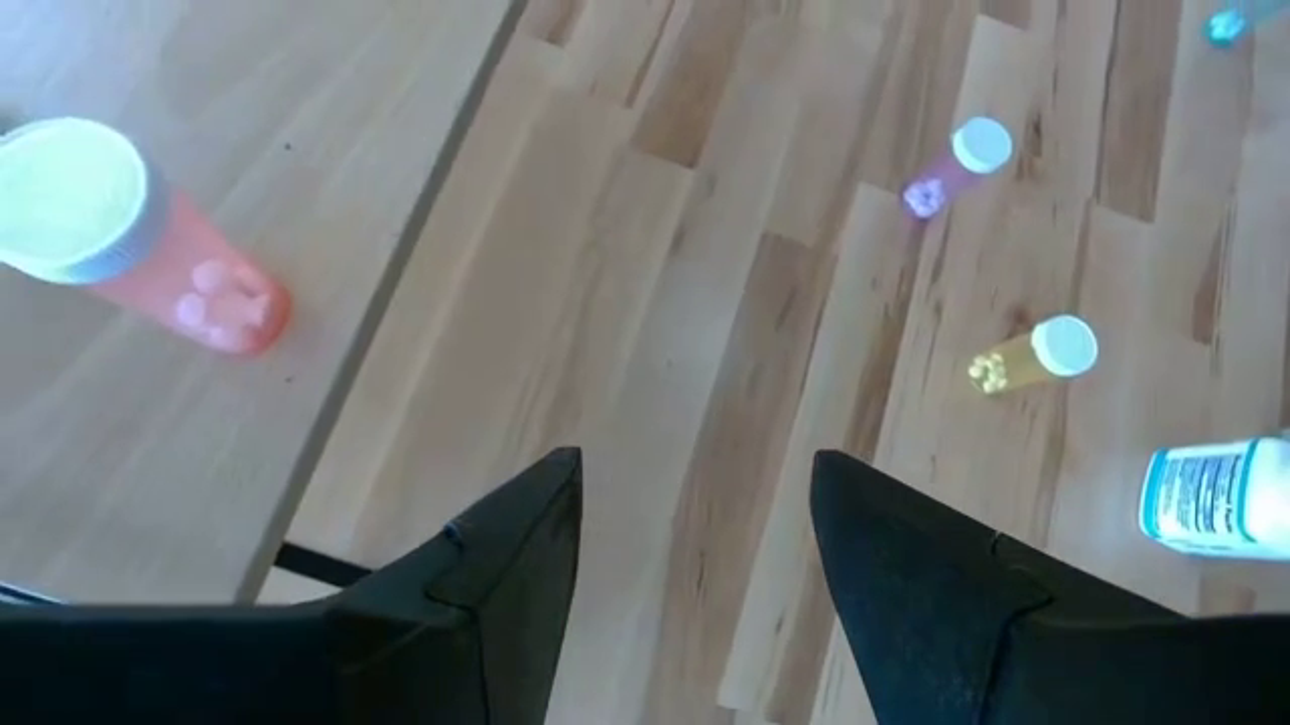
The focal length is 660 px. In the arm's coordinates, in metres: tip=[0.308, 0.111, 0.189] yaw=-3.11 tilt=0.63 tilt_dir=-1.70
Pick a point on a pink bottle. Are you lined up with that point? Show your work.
Pink bottle: pixel (121, 232)
Going straight down, the gripper lands at: (624, 524)
Offset right in the image ~ -0.096 m
Offset up in the image ~ 0.038 m
Image right, in the arm's axes = (cos(yaw), sin(yaw)) = (cos(-3.11), sin(-3.11)) = (-1.000, -0.032)
Image up, in the arm's axes = (-sin(yaw), cos(yaw)) = (0.032, -1.000)
Move = offset right * image right + offset up * image up = -0.096 * (-1.000, -0.032) + 0.038 * (0.032, -1.000) = (0.097, -0.035) m
Target = tip + move = (0.308, 0.111) + (0.097, -0.035) = (0.405, 0.076) m
Length of the move = sqrt(0.097**2 + (-0.035)**2) = 0.103 m
Lined up (within 0.02 m)? 0.103 >= 0.02, so no
